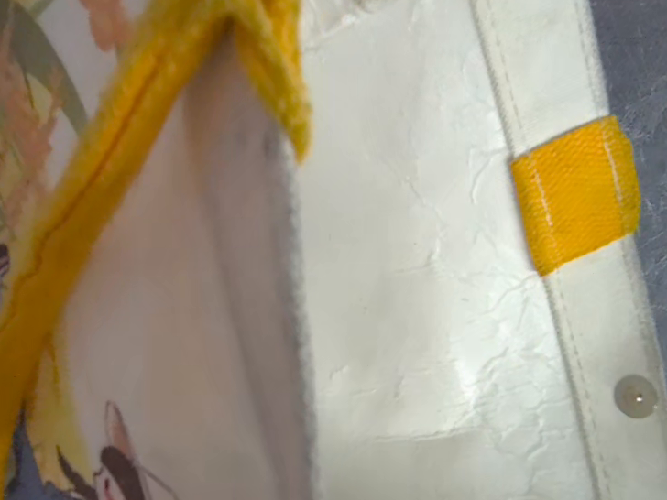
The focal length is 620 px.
Operator: Which is the more faraway one, the surface at <657, 136> or the surface at <422, 384>?
Robot: Depth comparison of the surface at <657, 136> and the surface at <422, 384>: the farther is the surface at <657, 136>.
Operator: What's the camera depth reading for the surface at <501, 5>? No need to be exact.
Robot: Looking through the camera, the surface at <501, 5> is about 0.22 metres away.
Operator: Find the depth of the surface at <294, 60>. No need to be exact.
Robot: The camera sees the surface at <294, 60> at a depth of 0.08 metres.
